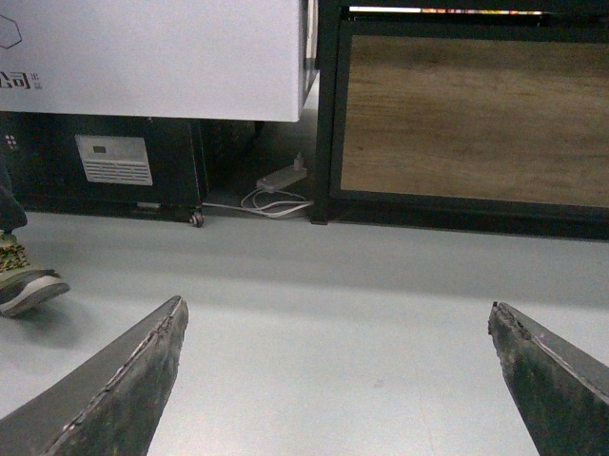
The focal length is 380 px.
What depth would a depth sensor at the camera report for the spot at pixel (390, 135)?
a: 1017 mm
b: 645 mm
a
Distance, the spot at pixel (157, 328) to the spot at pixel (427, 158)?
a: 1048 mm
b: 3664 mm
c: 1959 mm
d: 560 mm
a
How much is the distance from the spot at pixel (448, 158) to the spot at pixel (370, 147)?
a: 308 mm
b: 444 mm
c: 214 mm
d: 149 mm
c
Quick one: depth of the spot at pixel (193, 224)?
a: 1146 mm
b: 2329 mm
a
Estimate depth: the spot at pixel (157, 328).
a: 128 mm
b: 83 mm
b
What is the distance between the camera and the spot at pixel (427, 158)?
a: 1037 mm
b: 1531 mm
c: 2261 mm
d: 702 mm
a
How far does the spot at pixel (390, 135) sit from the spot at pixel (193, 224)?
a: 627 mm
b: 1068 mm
a
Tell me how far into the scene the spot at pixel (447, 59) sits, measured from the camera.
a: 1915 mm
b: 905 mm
b
